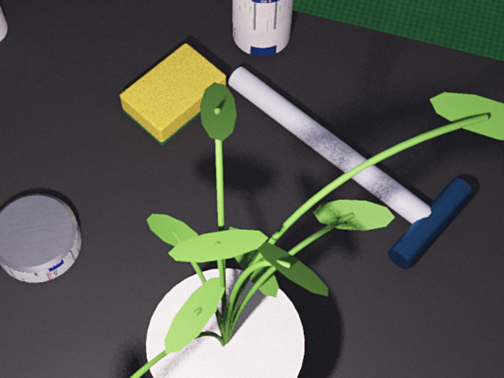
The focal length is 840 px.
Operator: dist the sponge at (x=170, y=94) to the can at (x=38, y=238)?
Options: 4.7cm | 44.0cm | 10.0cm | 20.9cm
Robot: 20.9cm
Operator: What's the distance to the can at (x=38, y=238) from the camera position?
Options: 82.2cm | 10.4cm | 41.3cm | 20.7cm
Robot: 82.2cm
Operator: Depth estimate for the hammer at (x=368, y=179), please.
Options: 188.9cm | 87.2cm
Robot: 87.2cm
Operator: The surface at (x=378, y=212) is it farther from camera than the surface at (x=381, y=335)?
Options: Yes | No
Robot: No
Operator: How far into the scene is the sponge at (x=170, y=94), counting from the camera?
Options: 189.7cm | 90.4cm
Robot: 90.4cm
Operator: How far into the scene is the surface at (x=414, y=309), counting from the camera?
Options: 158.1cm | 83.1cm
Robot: 83.1cm
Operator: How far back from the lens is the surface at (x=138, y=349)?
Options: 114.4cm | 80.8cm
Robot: 80.8cm
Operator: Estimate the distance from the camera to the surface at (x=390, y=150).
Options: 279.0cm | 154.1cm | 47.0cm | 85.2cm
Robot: 47.0cm
